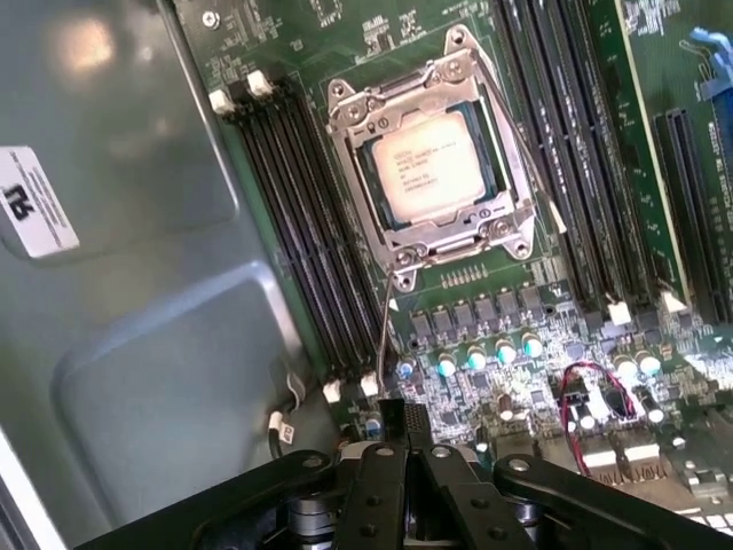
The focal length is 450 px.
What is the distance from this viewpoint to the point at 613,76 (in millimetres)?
166

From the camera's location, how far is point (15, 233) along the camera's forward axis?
115 mm

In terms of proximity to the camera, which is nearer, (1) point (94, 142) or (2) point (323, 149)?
(1) point (94, 142)

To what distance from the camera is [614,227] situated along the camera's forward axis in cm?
19.0

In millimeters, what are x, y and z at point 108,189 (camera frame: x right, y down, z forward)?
(-86, -30, 148)

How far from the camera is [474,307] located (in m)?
0.21

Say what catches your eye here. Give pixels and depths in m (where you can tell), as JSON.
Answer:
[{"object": "wire lever", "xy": [383, 332]}, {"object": "cpu", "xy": [439, 167], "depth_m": 0.195}]

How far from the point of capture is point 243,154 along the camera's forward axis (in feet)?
0.72

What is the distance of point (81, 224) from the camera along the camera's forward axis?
0.14m

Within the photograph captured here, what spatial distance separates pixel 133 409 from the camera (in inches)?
5.41

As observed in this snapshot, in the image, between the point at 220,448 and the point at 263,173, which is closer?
the point at 220,448

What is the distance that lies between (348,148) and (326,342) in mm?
96

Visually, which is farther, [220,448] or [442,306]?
[442,306]

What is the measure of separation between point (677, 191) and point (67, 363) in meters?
0.22

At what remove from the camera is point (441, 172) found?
19.5 cm

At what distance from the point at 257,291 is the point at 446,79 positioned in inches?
5.07

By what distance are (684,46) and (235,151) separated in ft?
0.63

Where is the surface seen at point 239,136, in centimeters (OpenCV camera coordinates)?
(-6.1, -6.8, 21.4)
